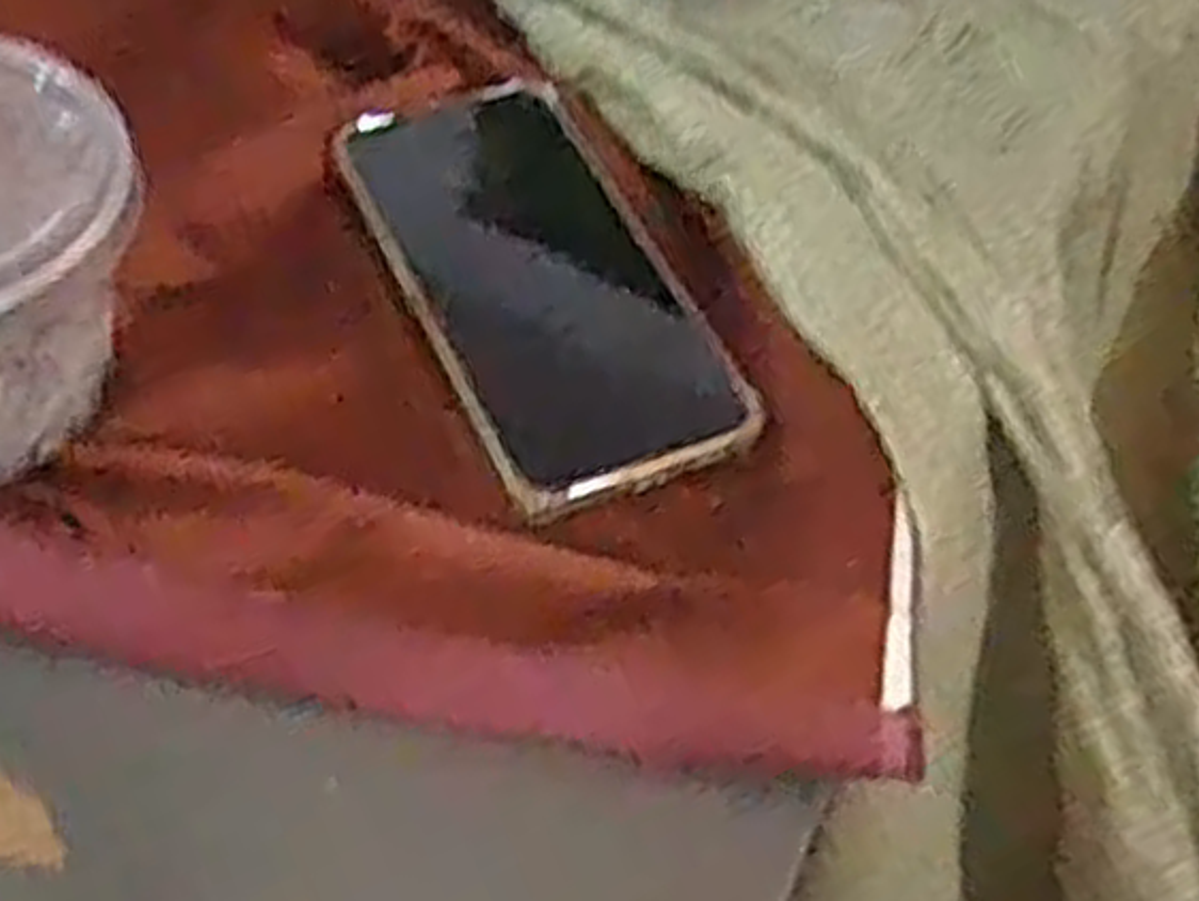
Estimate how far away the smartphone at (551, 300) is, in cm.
46.2
